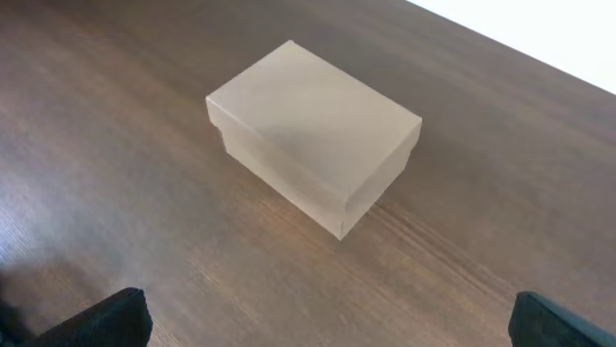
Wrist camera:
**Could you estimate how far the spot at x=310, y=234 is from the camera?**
About 44 centimetres from the camera.

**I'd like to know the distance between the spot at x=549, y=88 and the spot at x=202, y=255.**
56 centimetres

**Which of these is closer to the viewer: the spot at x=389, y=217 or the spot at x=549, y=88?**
The spot at x=389, y=217 is closer to the camera.

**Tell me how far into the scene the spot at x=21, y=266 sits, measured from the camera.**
That's 43 centimetres.

